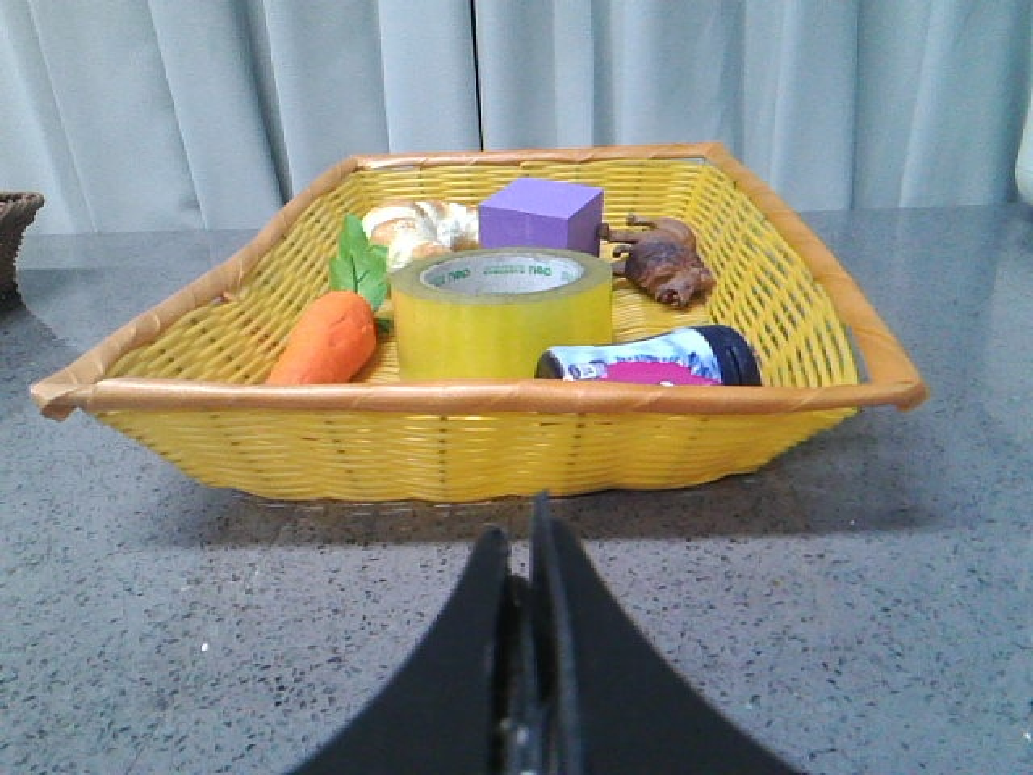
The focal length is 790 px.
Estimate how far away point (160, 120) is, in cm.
75.5
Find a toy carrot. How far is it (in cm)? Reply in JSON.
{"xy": [331, 331], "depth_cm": 38.7}
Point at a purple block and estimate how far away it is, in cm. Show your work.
Pixel: (541, 215)
Endpoints: (478, 211), (600, 218)
Apparent span = sqrt((600 - 478)^2 + (218 - 211)^2) = 122 px
True span ≈ 7.8 cm
Depth = focal length * true span / apparent span = 790 * 7.8 / 122 = 50.5 cm
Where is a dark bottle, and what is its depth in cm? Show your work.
Pixel: (654, 357)
Endpoints: (541, 355), (754, 355)
Apparent span = 754 - 541 = 213 px
True span ≈ 8.1 cm
Depth = focal length * true span / apparent span = 790 * 8.1 / 213 = 30.0 cm
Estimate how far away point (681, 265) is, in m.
0.469
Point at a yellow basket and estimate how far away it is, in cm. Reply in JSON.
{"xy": [486, 433], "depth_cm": 26.3}
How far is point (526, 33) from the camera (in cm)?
70.1
